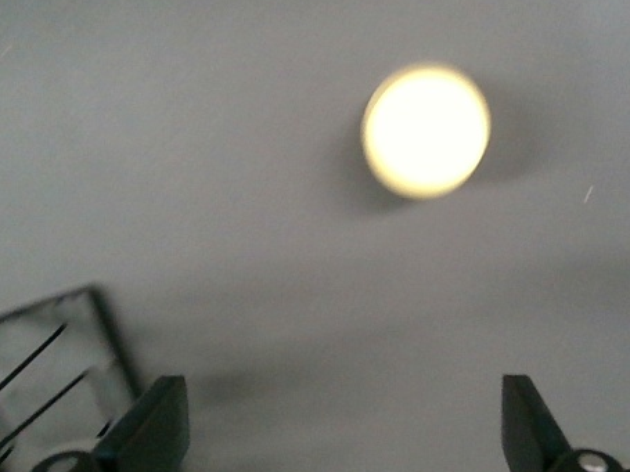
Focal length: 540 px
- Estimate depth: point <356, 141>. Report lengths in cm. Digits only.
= 33.5
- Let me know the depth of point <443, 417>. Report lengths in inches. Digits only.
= 14.6
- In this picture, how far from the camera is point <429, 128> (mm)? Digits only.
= 244
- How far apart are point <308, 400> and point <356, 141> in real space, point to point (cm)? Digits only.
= 18.2
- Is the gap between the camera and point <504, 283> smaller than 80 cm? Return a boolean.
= True
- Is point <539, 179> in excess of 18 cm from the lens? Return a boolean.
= True
